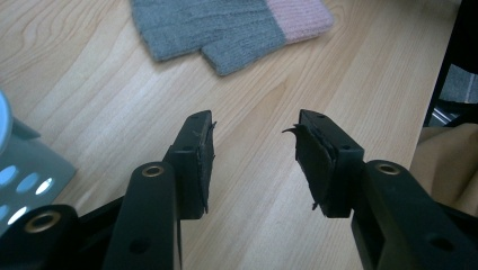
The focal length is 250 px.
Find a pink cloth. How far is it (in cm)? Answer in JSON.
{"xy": [304, 18], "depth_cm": 22.3}
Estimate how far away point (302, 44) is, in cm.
21.5
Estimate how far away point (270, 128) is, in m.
0.18
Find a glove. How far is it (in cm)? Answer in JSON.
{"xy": [238, 29], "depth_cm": 19.5}
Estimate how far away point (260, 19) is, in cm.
20.5
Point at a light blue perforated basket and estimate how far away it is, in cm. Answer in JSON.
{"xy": [37, 172], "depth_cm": 10.4}
